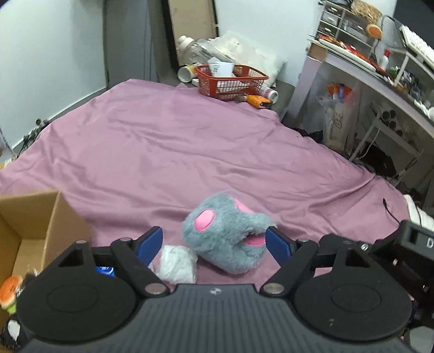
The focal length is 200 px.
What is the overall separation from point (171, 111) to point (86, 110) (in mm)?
222

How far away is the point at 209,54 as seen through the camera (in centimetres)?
57.6

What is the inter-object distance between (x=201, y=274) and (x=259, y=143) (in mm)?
267

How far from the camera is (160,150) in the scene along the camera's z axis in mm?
339

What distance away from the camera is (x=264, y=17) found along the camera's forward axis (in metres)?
0.623

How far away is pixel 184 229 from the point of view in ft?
0.576

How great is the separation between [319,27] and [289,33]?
20.2 cm

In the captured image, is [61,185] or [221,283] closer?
[221,283]

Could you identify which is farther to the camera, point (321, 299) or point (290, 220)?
point (290, 220)

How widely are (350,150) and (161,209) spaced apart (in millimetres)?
759

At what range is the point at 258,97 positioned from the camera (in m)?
0.523

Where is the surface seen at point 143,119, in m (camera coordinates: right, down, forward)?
(-0.149, -0.129, 0.390)

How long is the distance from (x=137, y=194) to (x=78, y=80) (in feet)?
4.390

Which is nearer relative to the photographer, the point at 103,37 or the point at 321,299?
the point at 321,299

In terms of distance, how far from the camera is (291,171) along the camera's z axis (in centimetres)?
33.9

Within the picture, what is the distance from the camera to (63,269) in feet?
0.188

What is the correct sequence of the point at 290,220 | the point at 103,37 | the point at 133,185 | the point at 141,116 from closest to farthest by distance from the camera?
the point at 290,220
the point at 133,185
the point at 141,116
the point at 103,37

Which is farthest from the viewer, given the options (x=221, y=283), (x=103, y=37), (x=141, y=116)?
(x=103, y=37)

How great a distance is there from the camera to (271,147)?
37.6cm

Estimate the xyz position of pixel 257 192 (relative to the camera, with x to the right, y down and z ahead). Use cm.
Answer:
(6.3, 1.7, 29.9)

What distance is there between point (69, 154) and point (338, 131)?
81.6cm

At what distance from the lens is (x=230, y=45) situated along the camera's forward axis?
0.679 m

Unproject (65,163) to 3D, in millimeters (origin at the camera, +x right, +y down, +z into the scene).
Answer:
(-270, -32, 292)
